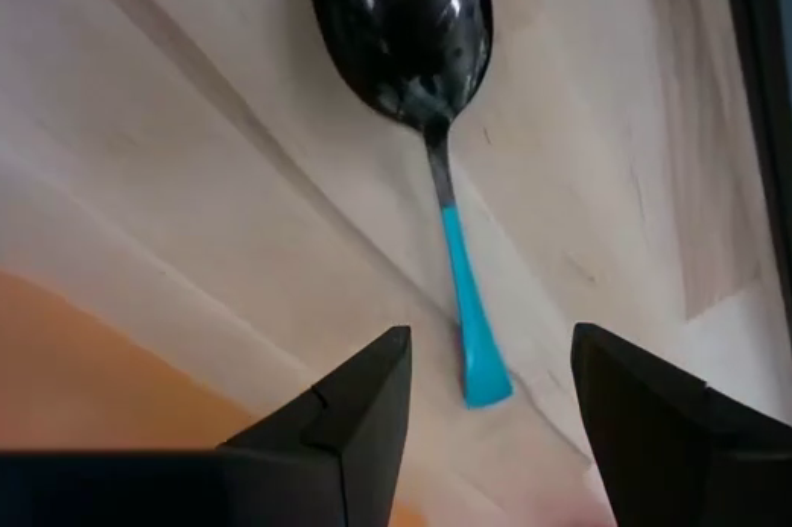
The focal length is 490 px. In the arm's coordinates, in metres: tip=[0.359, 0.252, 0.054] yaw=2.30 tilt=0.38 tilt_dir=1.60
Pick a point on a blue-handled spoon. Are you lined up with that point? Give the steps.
Blue-handled spoon: pixel (443, 149)
Spot straight below the gripper: (420, 206)
Gap right in the image: about 0.006 m
Gap up in the image: about 0.023 m
Image right, in the arm's axes = (cos(yaw), sin(yaw)) = (cos(2.30), sin(2.30)) = (-0.666, 0.746)
Image up, in the arm's axes = (-sin(yaw), cos(yaw)) = (-0.746, -0.666)
Move = gap right * image right + gap up * image up = 0.006 * (-0.666, 0.746) + 0.023 * (-0.746, -0.666) = (-0.021, -0.011) m
New position = tip + move = (0.359, 0.252) + (-0.021, -0.011) = (0.338, 0.241) m
Distance to move = sqrt((-0.021)^2 + (-0.011)^2) = 0.024 m
Lined up (within 0.02 m)? 0.024 >= 0.02, so no
